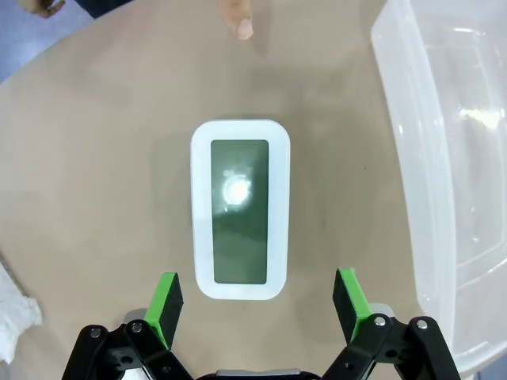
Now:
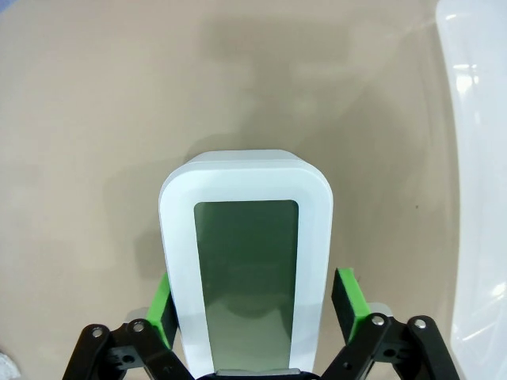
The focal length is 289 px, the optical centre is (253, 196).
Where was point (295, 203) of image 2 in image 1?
[267, 141]
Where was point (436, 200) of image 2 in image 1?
[382, 165]
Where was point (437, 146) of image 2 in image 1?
[378, 125]
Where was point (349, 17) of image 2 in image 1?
[310, 43]
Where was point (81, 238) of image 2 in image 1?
[127, 185]
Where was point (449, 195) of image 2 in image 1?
[393, 162]
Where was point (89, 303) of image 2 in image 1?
[123, 239]
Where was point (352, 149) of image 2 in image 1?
[313, 126]
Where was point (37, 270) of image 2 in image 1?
[86, 213]
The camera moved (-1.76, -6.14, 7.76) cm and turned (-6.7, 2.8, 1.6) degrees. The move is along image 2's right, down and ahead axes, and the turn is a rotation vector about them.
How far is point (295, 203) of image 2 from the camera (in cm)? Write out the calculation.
In image 1: (267, 141)
Lens distortion: small
With the camera's turn undone = (267, 141) rotated by (6.7, -2.8, -1.6) degrees = (251, 105)
Parallax in y = 105 - 203 = -98 px
Pixels from centre = 105 - 196 = -91 px
Depth = (focal length * move down - pixels from centre * move ahead) / parallax = (289 * (-6.14) - (-91) * 7.76) / (-98) = (-1774.46 - (-706.16)) / (-98) = -1068.3 / (-98) = 10.9 cm
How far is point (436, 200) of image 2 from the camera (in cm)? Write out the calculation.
In image 1: (382, 165)
Lens distortion: too large to triangulate
Estimated depth: about 16.2 cm
